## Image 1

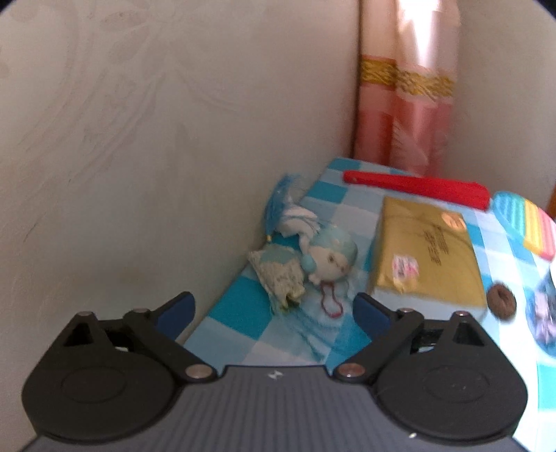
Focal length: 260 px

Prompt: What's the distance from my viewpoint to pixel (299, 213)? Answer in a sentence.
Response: Seen from the camera, pixel (299, 213) lies at a depth of 11.0 inches.

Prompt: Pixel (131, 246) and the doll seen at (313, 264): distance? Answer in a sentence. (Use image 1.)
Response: The real-world distance between pixel (131, 246) and the doll seen at (313, 264) is approximately 6.0 inches.

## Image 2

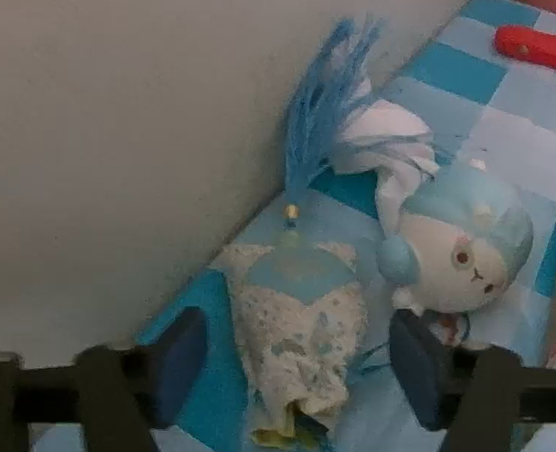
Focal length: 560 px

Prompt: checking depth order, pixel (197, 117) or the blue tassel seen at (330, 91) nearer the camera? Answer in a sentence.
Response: In the comparison between pixel (197, 117) and the blue tassel seen at (330, 91), the closer to the camera is pixel (197, 117).

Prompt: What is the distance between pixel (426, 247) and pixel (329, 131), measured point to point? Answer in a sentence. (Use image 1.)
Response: The distance separating pixel (426, 247) and pixel (329, 131) is roughly 11.8 inches.

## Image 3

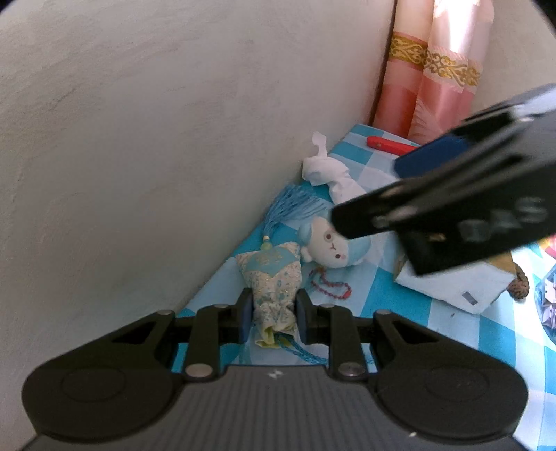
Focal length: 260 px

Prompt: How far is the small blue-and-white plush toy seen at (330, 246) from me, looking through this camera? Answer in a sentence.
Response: The camera sees the small blue-and-white plush toy seen at (330, 246) at a depth of 7.1 inches.

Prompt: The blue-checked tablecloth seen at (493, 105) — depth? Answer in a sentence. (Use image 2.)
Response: The blue-checked tablecloth seen at (493, 105) has a depth from the camera of 11.3 inches.

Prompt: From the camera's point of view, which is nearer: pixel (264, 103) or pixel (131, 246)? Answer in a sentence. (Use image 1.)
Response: Of the two, pixel (264, 103) and pixel (131, 246), the one nearest the camera is pixel (131, 246).

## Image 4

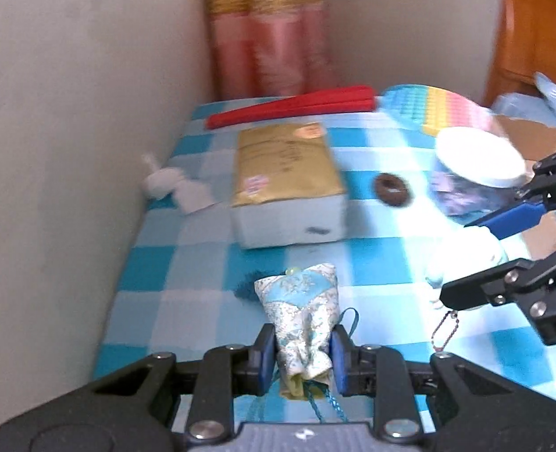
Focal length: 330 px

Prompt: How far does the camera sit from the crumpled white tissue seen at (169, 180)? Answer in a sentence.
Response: Looking through the camera, the crumpled white tissue seen at (169, 180) is about 14.3 inches away.

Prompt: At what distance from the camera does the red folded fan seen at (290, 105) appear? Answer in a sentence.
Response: The camera is separated from the red folded fan seen at (290, 105) by 20.1 inches.

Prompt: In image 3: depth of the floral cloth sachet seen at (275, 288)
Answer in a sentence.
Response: The depth at the floral cloth sachet seen at (275, 288) is 5.6 inches.

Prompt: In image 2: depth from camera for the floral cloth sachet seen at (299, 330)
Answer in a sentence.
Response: The floral cloth sachet seen at (299, 330) has a depth from the camera of 5.6 inches.

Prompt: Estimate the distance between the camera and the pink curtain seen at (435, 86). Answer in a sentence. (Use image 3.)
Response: The range from the camera to the pink curtain seen at (435, 86) is 15.4 inches.

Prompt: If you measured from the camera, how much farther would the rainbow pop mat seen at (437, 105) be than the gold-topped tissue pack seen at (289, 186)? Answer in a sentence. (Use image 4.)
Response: Measured from the camera, the rainbow pop mat seen at (437, 105) sits behind the gold-topped tissue pack seen at (289, 186) by 9.2 inches.

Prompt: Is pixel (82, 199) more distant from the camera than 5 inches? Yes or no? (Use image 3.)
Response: No

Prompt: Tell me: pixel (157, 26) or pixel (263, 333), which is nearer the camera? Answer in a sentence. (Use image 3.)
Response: Between pixel (157, 26) and pixel (263, 333), the one closer to the camera is pixel (157, 26).

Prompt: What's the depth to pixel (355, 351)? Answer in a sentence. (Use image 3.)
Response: The camera is separated from pixel (355, 351) by 2.7 inches.

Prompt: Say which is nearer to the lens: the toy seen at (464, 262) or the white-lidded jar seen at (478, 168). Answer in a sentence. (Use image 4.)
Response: Between the toy seen at (464, 262) and the white-lidded jar seen at (478, 168), the one closer to the camera is the toy.

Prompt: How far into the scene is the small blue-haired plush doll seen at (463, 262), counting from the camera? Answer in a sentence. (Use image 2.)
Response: The range from the camera to the small blue-haired plush doll seen at (463, 262) is 6.5 inches.

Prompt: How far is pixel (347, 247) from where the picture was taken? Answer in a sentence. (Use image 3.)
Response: The camera is separated from pixel (347, 247) by 7.0 inches.

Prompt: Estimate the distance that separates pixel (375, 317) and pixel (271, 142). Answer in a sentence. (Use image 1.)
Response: Going straight from pixel (375, 317) to pixel (271, 142) covers 7.8 inches.

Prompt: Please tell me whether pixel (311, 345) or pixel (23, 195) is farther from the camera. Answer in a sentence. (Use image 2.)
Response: Comparing pixel (311, 345) with pixel (23, 195), the object at greater depth is pixel (311, 345).

